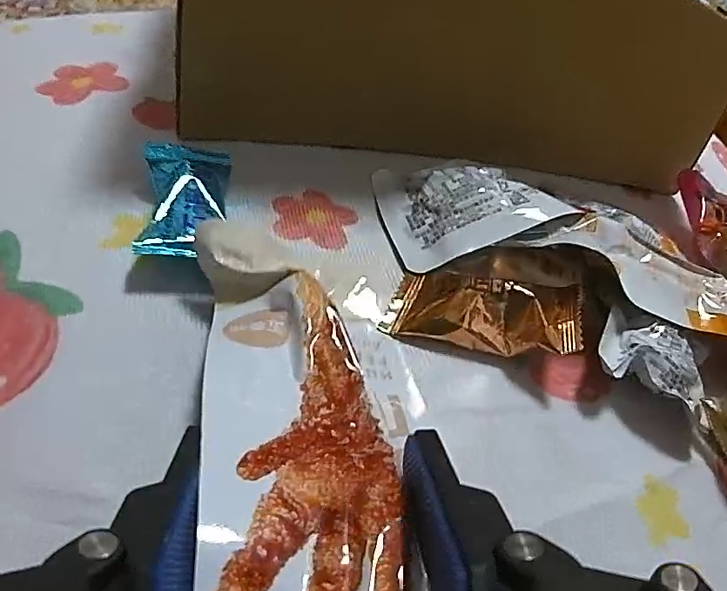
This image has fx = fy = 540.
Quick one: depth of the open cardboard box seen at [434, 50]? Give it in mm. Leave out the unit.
214
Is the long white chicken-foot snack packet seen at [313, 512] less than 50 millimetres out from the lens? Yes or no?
no
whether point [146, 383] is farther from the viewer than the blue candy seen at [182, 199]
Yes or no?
no
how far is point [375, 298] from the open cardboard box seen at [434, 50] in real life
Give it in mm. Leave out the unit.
113
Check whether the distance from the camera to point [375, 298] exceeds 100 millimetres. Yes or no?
yes
